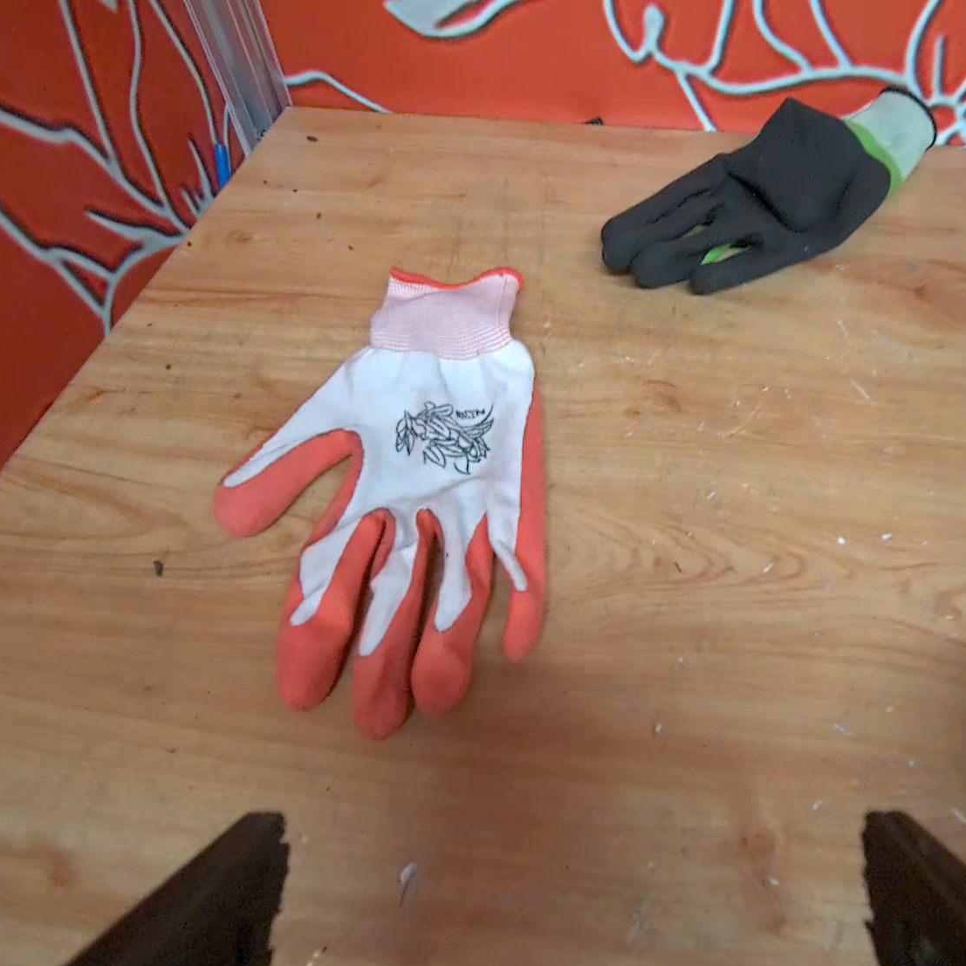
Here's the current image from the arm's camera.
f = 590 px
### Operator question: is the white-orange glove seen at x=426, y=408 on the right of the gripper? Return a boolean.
false

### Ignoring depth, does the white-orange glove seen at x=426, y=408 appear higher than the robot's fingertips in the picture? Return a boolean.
true

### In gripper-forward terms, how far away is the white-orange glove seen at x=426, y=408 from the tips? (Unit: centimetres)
17.7 centimetres

